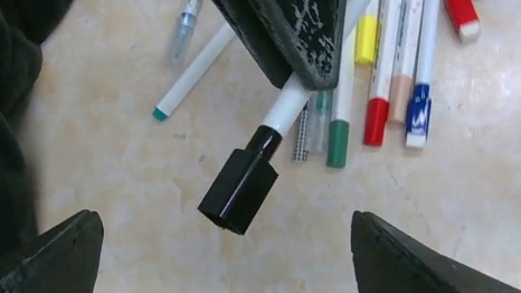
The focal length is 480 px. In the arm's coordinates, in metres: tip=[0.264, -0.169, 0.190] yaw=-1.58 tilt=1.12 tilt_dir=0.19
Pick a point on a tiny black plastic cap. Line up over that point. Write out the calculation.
Tiny black plastic cap: at (238, 192)
Where the gripper would land: (224, 228)
Error right in the picture ≈ 0.007 m
Error up in the picture ≈ 0.010 m
Picture right, in the arm's axes = (cos(yaw), sin(yaw)) = (cos(-1.58), sin(-1.58)) = (-0.009, -1.000)
Picture up, in the arm's axes = (-sin(yaw), cos(yaw)) = (1.000, -0.009)
Move = error right × picture right + error up × picture up = 0.007 × (-0.009, -1.000) + 0.010 × (1.000, -0.009) = (0.010, -0.007) m
New position = tip + move = (0.264, -0.169) + (0.010, -0.007) = (0.274, -0.176) m
Distance to move = √(0.010² + (-0.007)²) = 0.012 m
Lined up to begin with (within 0.02 m)? 0.012 < 0.02, so yes
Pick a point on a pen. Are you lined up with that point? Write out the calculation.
Pen: at (419, 109)
Where the gripper would land: (224, 228)
Error right in the picture ≈ 0.059 m
Error up in the picture ≈ 0.086 m
Picture right, in the arm's axes = (cos(yaw), sin(yaw)) = (cos(-1.58), sin(-1.58)) = (-0.009, -1.000)
Picture up, in the arm's axes = (-sin(yaw), cos(yaw)) = (1.000, -0.009)
Move = error right × picture right + error up × picture up = 0.059 × (-0.009, -1.000) + 0.086 × (1.000, -0.009) = (0.085, -0.060) m
New position = tip + move = (0.264, -0.169) + (0.085, -0.060) = (0.349, -0.229) m
Distance to move = √(0.085² + (-0.060)²) = 0.104 m
Lined up (within 0.02 m)? 0.104 ≥ 0.02, so no
